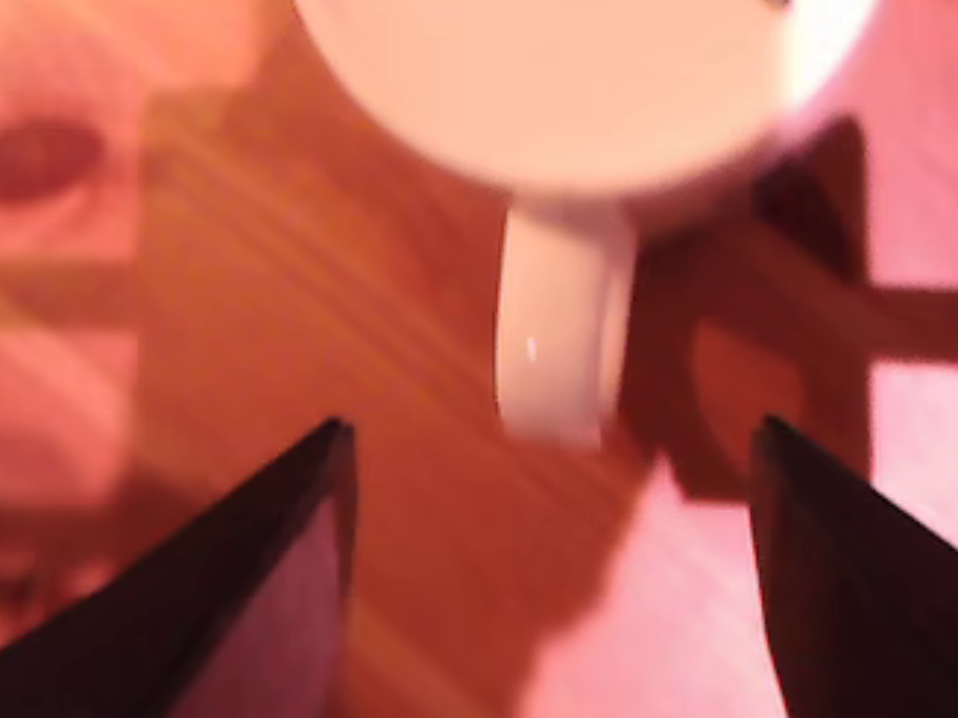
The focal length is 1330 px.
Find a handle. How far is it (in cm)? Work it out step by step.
Location: (566, 262)
Endpoints: (498, 315), (626, 330)
Apparent span = √((626 − 498)² + (330 − 315)²) = 129 px
True span ≈ 1.7 cm
Depth = focal length × true span / apparent span = 1330 × 1.7 / 129 = 17.5 cm
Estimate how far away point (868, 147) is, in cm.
22.3
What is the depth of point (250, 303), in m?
0.24
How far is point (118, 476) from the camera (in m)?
0.24
